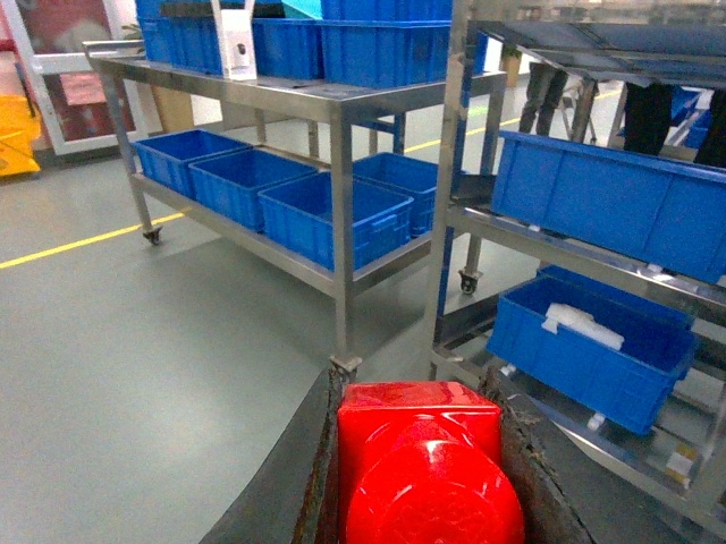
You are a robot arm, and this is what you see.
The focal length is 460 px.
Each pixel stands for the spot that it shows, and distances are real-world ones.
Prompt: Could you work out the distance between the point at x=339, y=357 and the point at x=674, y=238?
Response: Looks like 0.98 m.

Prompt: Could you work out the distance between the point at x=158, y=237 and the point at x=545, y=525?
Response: Looks like 2.66 m.

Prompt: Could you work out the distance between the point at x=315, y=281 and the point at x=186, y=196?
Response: Looks like 0.87 m.

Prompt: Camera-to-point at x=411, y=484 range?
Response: Around 0.07 m.

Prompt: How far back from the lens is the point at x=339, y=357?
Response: Estimated at 1.48 m.

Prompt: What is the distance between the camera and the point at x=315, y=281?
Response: I'd estimate 1.40 m.

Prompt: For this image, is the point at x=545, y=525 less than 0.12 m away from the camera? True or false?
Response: true

